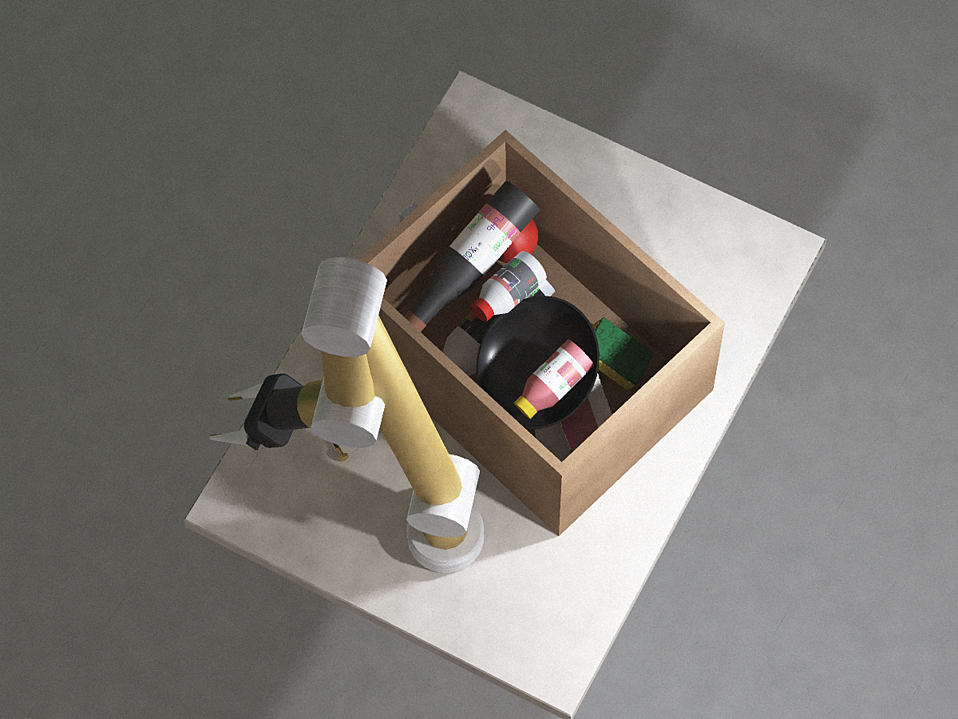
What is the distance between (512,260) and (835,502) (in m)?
1.172

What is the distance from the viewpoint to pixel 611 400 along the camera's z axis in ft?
12.150

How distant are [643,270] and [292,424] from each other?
22.63 inches

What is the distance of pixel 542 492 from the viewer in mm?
3543

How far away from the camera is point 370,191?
4803 millimetres

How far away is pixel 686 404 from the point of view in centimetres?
365.7

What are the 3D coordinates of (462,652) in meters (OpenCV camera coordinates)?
(-0.021, 0.383, 3.563)

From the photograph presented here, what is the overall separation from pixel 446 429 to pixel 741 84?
143.4 centimetres

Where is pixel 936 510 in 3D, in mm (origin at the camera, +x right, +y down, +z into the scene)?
(765, 253, 4549)

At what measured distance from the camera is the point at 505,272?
140.67 inches

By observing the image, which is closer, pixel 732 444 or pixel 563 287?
pixel 563 287

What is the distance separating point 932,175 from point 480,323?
1423 mm

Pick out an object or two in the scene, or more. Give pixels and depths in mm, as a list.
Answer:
- bottle (508, 286): 3563 mm

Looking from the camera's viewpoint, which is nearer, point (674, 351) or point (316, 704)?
point (674, 351)

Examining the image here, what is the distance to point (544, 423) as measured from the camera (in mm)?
3560

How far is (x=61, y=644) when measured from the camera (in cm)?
446.8

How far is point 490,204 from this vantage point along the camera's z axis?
358.9 centimetres

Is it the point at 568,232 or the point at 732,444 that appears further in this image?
the point at 732,444
